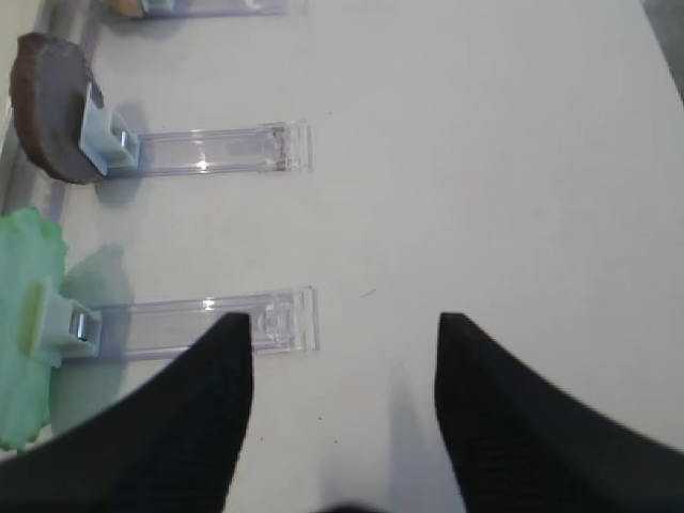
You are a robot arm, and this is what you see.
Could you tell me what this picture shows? A view down onto a pale surface with clear plastic strips on the left holding a dark brown patty-like disc, a wavy green leaf-like piece and a partly visible tan piece, with two dark, blurry gripper fingers at the bottom.
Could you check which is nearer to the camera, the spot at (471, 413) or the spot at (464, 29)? The spot at (471, 413) sits closer.
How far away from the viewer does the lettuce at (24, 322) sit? Close to 262 mm.
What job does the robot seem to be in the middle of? It seems to be about to pick up pretend burger ingredients from their holders.
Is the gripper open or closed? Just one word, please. Open
